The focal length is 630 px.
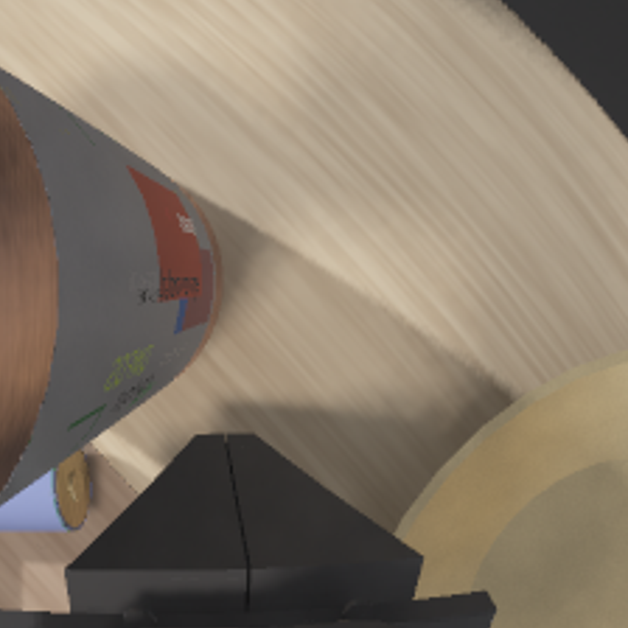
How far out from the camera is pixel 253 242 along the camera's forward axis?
0.17 m

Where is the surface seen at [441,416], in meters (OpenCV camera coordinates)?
(0.036, 0.028, 0.171)

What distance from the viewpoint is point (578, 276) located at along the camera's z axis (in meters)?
0.17

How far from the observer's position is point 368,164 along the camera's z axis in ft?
0.55

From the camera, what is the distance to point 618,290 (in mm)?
169

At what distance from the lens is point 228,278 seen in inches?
6.66

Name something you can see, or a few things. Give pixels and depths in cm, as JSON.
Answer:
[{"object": "plate", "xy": [618, 578], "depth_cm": 17.0}]

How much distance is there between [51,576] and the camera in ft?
0.57

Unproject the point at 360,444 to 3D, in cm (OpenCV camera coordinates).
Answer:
(1.3, 3.6, 17.2)

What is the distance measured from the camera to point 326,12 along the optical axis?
165mm

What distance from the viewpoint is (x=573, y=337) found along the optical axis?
170 mm
